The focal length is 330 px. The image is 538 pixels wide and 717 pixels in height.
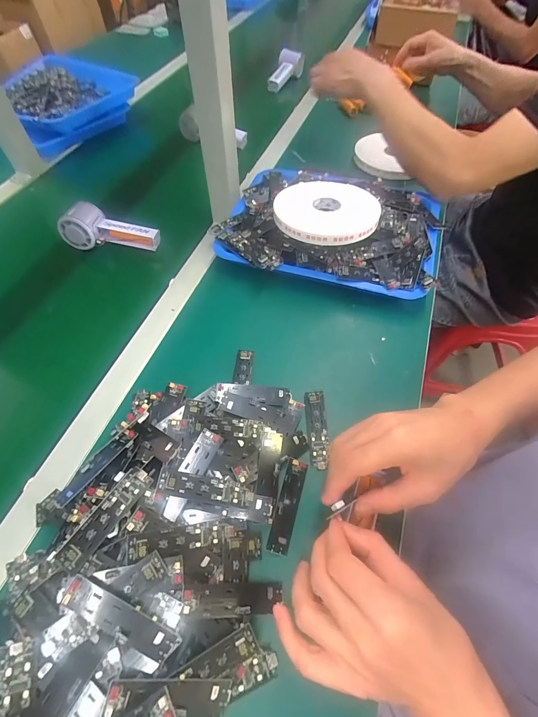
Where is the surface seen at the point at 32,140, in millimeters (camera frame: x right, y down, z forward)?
(-481, -445, 673)

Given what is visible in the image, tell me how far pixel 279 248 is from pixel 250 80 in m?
0.702

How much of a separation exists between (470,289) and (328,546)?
747 mm

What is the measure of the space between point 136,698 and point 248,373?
11.89 inches

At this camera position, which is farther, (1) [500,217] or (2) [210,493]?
(1) [500,217]

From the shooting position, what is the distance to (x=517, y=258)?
2.327 ft

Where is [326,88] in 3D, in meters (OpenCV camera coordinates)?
(0.115, -0.541, 0.660)

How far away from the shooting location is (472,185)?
56.0 cm

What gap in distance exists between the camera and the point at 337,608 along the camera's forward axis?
0.740 ft

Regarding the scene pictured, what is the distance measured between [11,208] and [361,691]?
2.996 ft

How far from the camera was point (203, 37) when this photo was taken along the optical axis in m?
0.379

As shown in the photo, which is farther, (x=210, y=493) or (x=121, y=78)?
(x=121, y=78)

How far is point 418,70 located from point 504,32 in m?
0.834

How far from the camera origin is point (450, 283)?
787 millimetres

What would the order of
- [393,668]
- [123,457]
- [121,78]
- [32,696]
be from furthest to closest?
[121,78] → [123,457] → [32,696] → [393,668]

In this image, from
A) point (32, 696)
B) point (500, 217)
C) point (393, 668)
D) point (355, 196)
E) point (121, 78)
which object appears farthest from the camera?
point (121, 78)

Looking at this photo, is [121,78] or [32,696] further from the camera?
[121,78]

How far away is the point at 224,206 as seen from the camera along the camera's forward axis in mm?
575

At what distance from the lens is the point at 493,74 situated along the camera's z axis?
811 mm

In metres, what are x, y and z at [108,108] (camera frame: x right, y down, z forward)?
(-0.358, -0.557, 0.735)

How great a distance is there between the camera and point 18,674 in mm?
233

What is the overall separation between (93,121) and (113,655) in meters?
0.925

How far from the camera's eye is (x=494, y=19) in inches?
49.15
